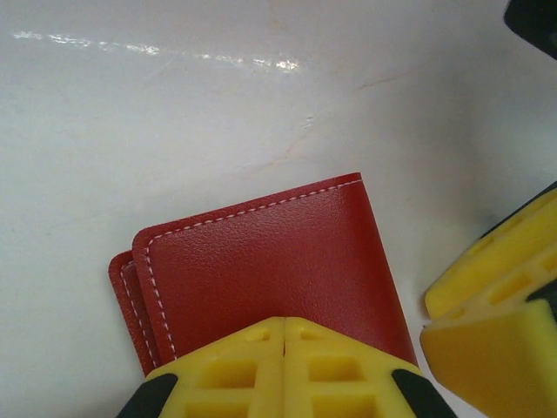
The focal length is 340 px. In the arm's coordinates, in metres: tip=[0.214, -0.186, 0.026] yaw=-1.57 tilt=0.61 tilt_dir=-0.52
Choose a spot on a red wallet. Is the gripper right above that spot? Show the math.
Red wallet: pixel (298, 252)
Spot straight below the gripper: (268, 322)
Gap right in the image ~ 0.005 m
Gap up in the image ~ 0.023 m
Image right, in the arm's axes = (cos(yaw), sin(yaw)) = (cos(-1.57), sin(-1.57)) = (0.001, -1.000)
Image up, in the arm's axes = (-sin(yaw), cos(yaw)) = (1.000, 0.001)
Move = gap right * image right + gap up * image up = 0.005 * (0.001, -1.000) + 0.023 * (1.000, 0.001) = (0.023, -0.005) m
New position = tip + move = (0.214, -0.186) + (0.023, -0.005) = (0.237, -0.191) m
Distance to move = sqrt(0.023**2 + (-0.005)**2) = 0.024 m
Lined up (within 0.02 m)? 0.024 >= 0.02, so no
